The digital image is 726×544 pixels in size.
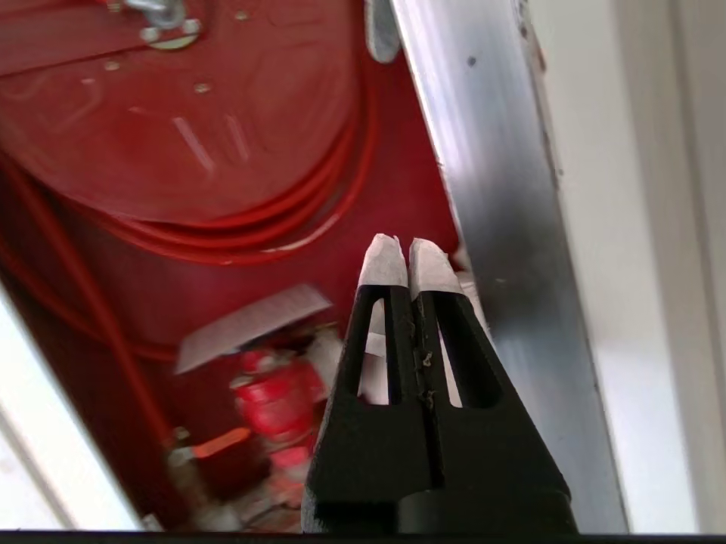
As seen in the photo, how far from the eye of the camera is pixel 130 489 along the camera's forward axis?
0.566 m

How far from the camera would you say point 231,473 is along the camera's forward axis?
2.288 feet

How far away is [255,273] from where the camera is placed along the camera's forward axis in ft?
2.309

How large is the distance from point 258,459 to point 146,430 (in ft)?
0.549

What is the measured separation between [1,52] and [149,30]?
13.7cm

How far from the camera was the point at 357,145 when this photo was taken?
23.77 inches

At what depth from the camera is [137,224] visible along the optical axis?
58.1 centimetres

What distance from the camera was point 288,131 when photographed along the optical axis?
1.795 feet

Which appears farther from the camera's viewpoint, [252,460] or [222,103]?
[252,460]

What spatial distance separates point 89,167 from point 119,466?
1.130 feet

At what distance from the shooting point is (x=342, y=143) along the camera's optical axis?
0.580m

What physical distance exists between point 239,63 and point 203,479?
0.534 metres

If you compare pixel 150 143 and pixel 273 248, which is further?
pixel 273 248

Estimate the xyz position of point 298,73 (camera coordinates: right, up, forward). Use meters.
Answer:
(-0.070, 0.216, 0.531)

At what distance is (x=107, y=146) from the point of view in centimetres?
48.7

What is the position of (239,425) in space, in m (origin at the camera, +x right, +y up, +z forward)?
(-0.176, -0.219, 0.695)

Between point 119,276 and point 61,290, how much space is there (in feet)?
0.248

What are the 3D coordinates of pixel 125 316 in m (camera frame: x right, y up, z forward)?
(-0.307, -0.058, 0.629)

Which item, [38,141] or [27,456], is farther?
[27,456]

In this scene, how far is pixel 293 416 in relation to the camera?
0.638 m

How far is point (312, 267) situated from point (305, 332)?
9.6 centimetres
